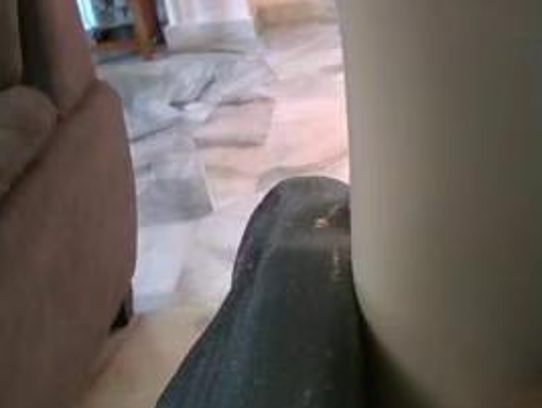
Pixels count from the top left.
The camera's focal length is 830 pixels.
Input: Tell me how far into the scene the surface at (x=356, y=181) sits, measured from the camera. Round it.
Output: Looks like 6cm.
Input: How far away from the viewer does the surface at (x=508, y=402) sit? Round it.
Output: Its depth is about 7cm.
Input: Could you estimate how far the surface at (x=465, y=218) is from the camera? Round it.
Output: 6cm from the camera.
